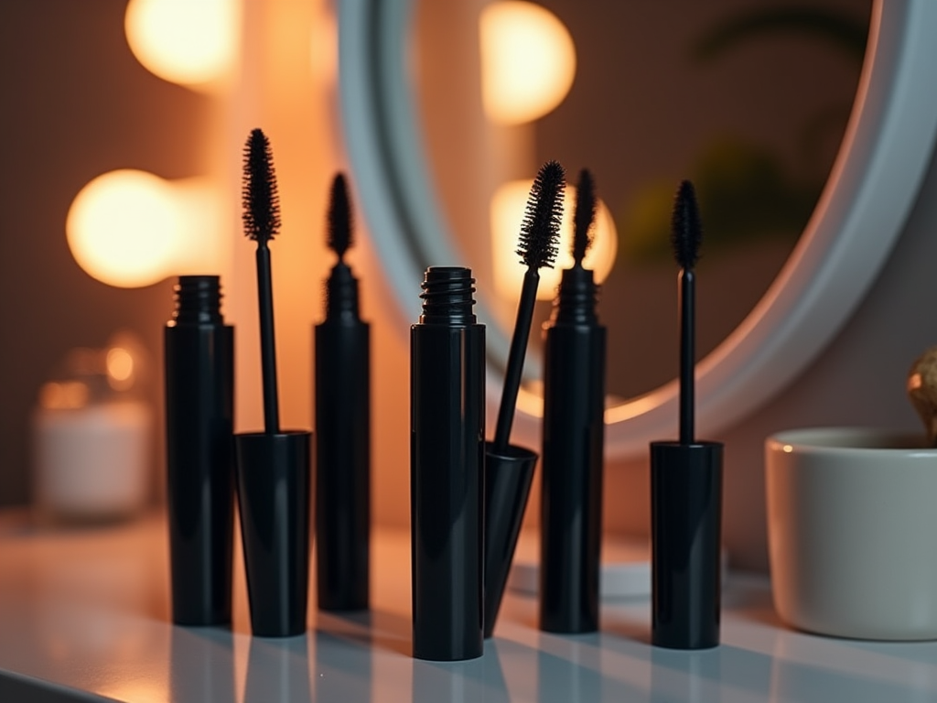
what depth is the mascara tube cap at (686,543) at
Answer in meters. The mascara tube cap at (686,543) sits about 0.496 m away.
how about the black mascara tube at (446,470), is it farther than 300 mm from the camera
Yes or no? yes
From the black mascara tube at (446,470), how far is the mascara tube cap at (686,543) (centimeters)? That's roughly 6.8 cm.
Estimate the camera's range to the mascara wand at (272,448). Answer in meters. Looks like 0.512 m.
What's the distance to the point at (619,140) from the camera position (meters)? 0.621 m, roughly.
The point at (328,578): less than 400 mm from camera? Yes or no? no
